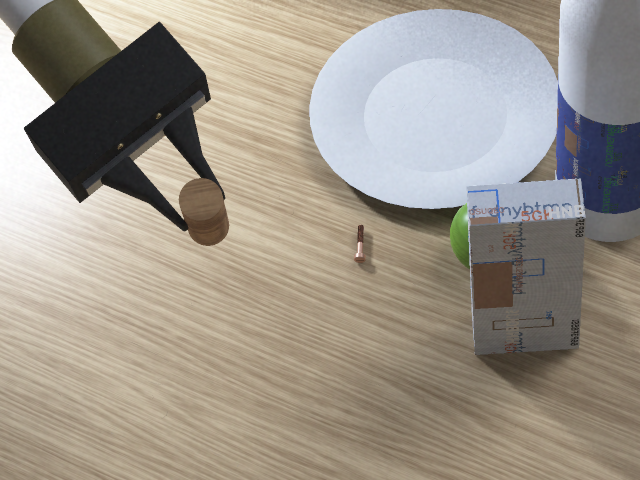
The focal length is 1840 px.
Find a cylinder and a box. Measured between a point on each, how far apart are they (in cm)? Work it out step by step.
Cylinder: pixel (204, 211), depth ≈ 124.5 cm
Box: pixel (526, 265), depth ≈ 132.6 cm
Gap in the image plane ≈ 23.0 cm
Depth gap = 132.6 - 124.5 = 8.1 cm
Distance = √(gap in the image plane² + depth gap²) = √(23.0² + 8.1²) = 24.4 cm
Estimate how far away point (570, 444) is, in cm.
138.1
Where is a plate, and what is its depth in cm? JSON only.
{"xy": [434, 107], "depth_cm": 156.5}
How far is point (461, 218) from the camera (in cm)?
144.2
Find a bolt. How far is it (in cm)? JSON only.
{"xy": [359, 254], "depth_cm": 148.2}
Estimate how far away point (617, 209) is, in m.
1.440
